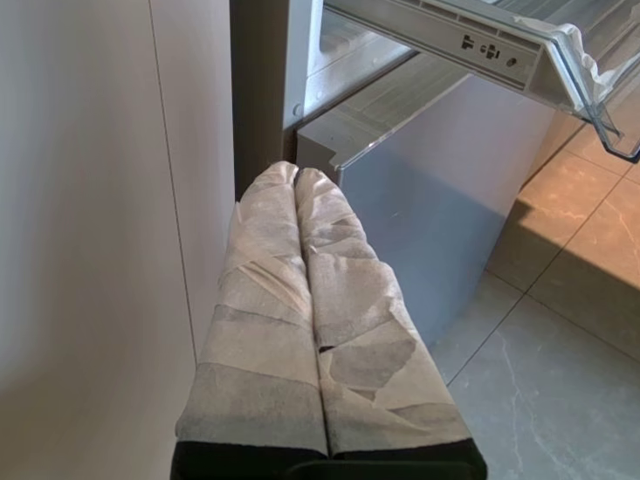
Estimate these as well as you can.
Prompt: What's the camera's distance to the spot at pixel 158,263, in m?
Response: ~0.454 m

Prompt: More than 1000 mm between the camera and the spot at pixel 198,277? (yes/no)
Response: no

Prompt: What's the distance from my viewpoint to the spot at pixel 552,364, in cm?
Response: ~127.5 cm

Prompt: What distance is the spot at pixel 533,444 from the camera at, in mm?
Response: ~1154 mm

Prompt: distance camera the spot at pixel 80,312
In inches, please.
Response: ~16.0 in

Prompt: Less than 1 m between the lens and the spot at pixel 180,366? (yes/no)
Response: yes

